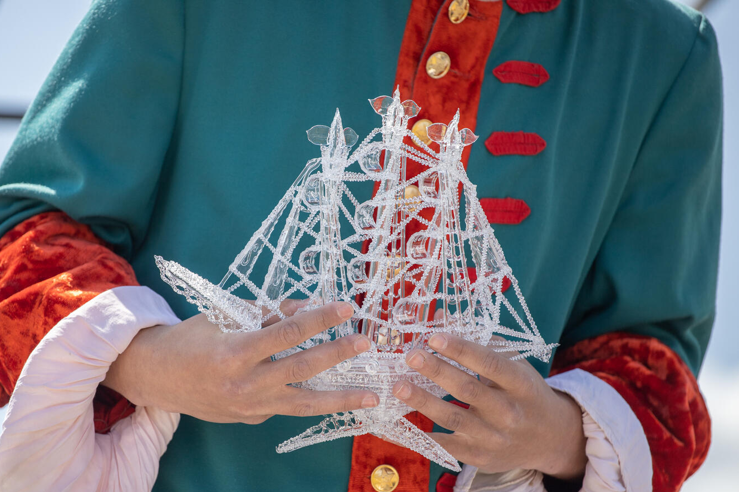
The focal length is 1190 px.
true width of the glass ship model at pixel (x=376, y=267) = 8.6 inches
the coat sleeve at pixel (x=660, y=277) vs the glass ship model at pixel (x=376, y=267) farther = the coat sleeve
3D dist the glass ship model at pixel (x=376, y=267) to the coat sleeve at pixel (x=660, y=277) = 11.9 inches
